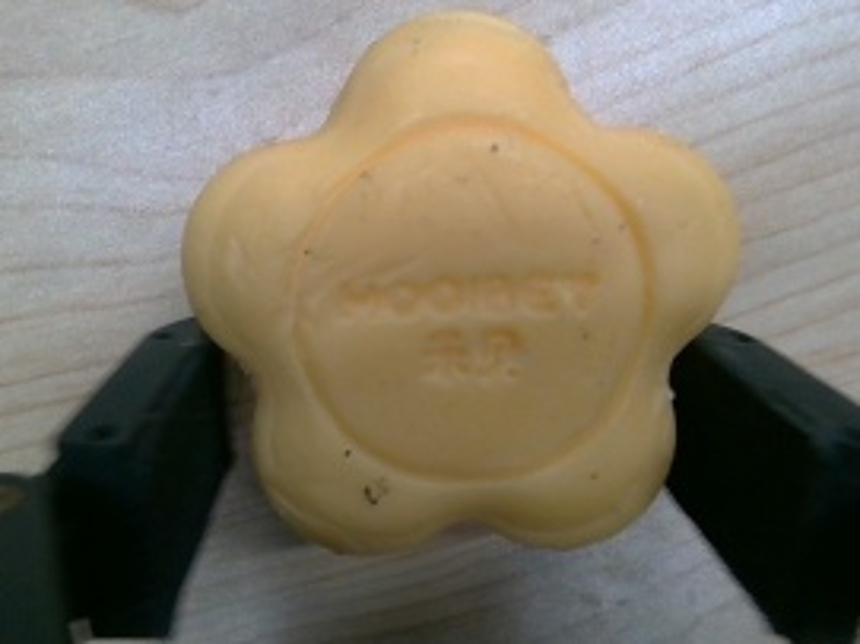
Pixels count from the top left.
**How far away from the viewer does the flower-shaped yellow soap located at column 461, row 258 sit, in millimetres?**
65

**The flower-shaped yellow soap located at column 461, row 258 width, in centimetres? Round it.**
5

